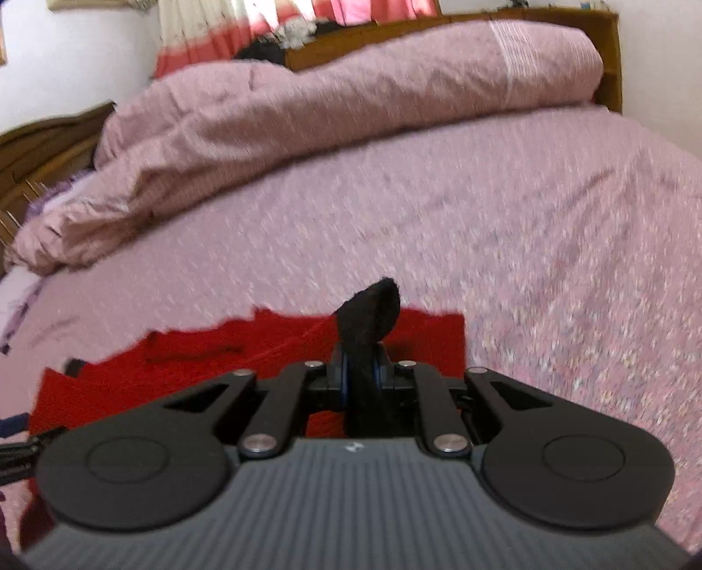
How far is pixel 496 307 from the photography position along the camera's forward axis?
8.64 inches

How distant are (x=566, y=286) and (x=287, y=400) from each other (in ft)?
0.731

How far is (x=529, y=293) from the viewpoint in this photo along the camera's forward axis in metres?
0.219

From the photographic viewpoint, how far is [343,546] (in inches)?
1.30

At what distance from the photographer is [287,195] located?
19.38 inches

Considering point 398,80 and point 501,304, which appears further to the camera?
point 398,80

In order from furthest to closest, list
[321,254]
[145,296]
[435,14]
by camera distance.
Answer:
[435,14]
[145,296]
[321,254]

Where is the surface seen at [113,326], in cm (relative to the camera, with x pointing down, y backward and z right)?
(7.7, -35.8, -33.8)

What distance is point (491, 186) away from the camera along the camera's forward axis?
1.155 feet

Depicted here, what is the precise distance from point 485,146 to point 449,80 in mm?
167

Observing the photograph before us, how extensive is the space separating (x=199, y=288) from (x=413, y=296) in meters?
0.259

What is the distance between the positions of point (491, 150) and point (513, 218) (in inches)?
7.39

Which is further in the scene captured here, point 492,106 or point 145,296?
point 492,106

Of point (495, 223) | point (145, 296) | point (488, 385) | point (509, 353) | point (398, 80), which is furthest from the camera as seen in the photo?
point (398, 80)

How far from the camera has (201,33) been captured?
1820mm

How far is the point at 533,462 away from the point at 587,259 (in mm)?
240

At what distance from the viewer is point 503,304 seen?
21.9 cm

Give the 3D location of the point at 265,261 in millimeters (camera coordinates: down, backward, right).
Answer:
(-11, -366, -104)

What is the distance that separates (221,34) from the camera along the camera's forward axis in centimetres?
186.7

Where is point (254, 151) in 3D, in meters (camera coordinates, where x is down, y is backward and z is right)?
(-0.222, -0.556, -0.187)

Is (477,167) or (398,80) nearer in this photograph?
(477,167)

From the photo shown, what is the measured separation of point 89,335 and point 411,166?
54.0cm

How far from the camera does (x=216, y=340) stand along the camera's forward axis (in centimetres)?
26.7
